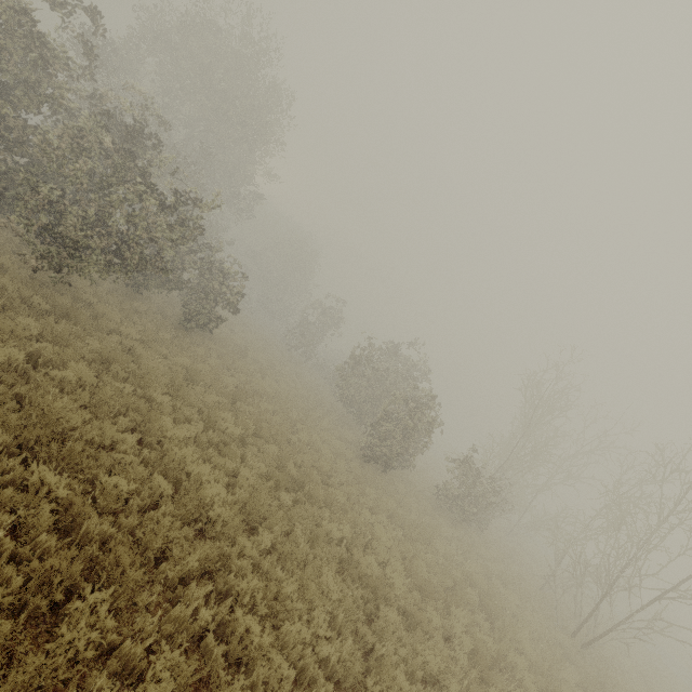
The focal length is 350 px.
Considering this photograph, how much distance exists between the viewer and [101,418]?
7.03 m

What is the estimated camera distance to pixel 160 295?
19375mm

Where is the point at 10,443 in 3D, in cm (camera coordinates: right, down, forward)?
(-498, 145, 514)

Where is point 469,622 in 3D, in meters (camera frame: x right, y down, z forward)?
(3.37, 7.53, 9.43)

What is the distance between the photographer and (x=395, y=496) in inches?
557

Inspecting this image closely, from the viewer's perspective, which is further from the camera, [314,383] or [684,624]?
[684,624]

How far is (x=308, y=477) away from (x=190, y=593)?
19.9 feet

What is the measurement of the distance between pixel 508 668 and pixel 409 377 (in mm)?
15382

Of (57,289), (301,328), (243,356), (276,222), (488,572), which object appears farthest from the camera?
(276,222)

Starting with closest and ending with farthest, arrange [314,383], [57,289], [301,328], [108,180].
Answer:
[108,180] → [57,289] → [314,383] → [301,328]

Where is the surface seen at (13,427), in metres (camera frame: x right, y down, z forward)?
(-5.15, 1.27, 5.36)

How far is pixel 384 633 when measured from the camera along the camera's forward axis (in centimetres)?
688

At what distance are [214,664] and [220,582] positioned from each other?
1.12m

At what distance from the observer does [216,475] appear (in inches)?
292

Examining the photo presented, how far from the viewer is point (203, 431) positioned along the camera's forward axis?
380 inches

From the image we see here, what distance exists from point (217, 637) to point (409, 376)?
63.3 ft

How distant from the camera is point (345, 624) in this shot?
21.1 feet

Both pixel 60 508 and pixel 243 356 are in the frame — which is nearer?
pixel 60 508

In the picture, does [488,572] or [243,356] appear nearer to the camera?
[488,572]

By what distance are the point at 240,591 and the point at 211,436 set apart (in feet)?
15.0

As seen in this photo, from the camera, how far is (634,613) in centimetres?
1170

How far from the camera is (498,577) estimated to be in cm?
1498
